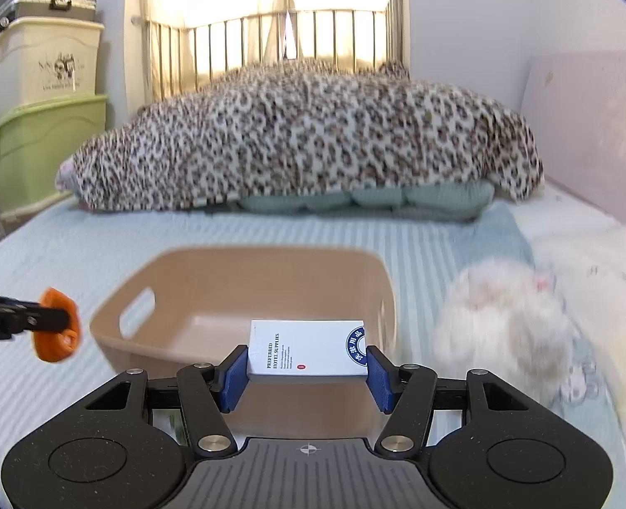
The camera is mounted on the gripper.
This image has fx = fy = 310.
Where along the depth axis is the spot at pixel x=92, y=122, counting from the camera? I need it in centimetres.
118.2 centimetres.
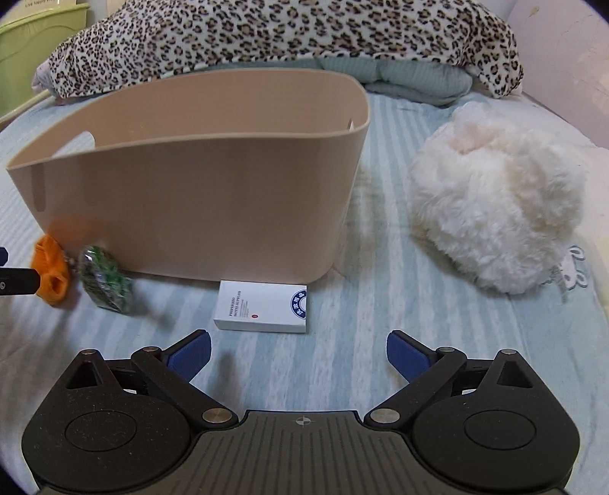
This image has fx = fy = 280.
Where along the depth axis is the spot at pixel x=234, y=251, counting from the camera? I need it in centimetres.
16.5 centimetres.
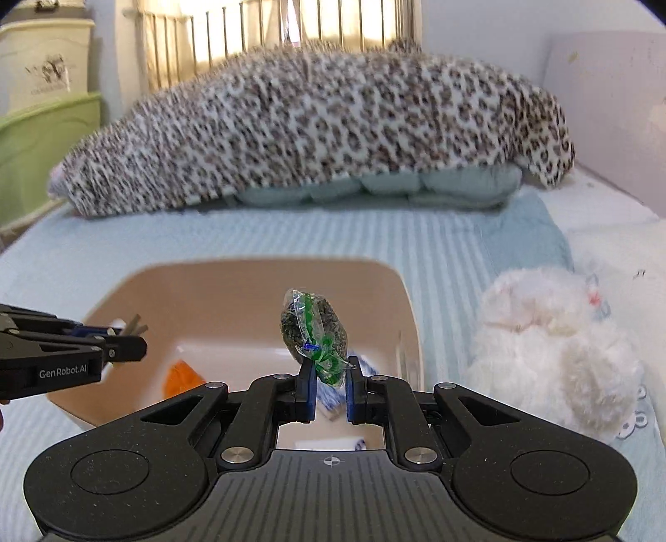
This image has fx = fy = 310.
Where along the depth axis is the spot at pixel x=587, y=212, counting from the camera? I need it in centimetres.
47.3 centimetres.
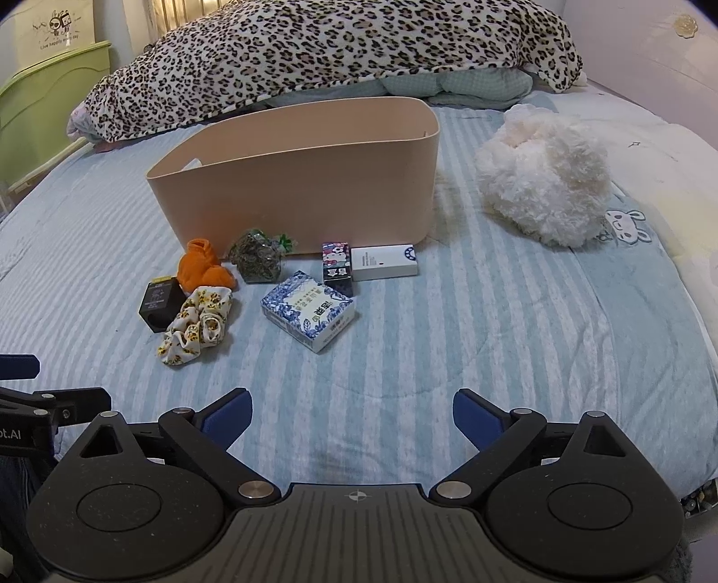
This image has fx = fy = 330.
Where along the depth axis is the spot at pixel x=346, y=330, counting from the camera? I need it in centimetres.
26.9 centimetres.
